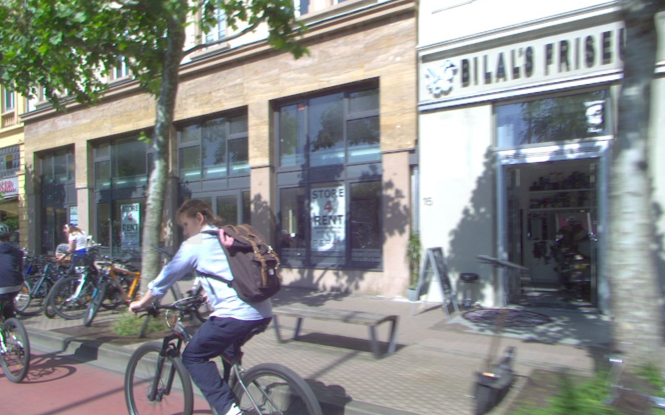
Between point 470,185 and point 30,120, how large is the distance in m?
18.0

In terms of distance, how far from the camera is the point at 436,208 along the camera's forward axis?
8829mm

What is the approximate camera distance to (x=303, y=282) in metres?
2.63

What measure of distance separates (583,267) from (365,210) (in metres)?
10.9

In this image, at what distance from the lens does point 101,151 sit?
16243 mm

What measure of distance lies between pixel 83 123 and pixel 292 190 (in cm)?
933

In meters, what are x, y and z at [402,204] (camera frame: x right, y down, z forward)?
(1.50, -0.05, 9.33)

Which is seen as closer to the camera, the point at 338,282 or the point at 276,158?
the point at 338,282

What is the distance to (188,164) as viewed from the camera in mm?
14001

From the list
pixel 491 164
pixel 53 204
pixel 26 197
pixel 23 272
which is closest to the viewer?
pixel 23 272

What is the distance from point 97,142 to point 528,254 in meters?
14.8

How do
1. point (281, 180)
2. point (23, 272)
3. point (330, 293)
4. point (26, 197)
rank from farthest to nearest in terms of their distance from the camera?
point (26, 197) > point (281, 180) > point (330, 293) > point (23, 272)

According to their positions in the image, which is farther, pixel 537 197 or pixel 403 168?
pixel 537 197

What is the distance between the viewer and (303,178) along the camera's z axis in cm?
1103

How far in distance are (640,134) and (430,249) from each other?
5.64 metres

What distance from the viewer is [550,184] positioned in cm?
1173

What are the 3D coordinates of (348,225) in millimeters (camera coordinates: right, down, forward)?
(393, 417, 10214)

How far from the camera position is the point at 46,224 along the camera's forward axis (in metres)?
18.0

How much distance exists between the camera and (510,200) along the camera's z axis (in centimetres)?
882

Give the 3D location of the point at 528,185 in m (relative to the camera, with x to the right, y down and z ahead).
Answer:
(5.57, -0.59, 12.40)

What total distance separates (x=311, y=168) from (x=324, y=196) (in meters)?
0.77

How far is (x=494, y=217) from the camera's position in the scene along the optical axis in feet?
27.2
